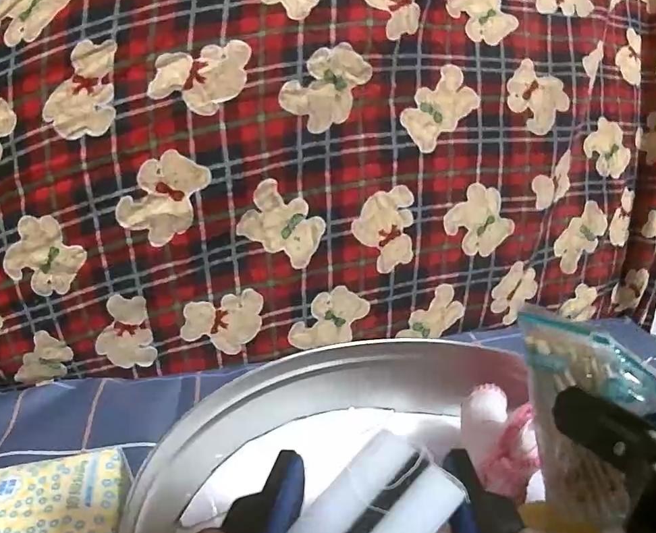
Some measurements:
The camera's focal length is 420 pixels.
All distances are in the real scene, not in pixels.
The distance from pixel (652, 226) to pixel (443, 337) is 32.0 cm.
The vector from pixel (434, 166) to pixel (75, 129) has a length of 29.7 cm.
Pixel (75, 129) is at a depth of 25.5 cm.
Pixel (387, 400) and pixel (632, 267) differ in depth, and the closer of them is pixel (387, 400).
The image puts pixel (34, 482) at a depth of 14.5 cm.
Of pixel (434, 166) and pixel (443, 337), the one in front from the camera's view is pixel (434, 166).
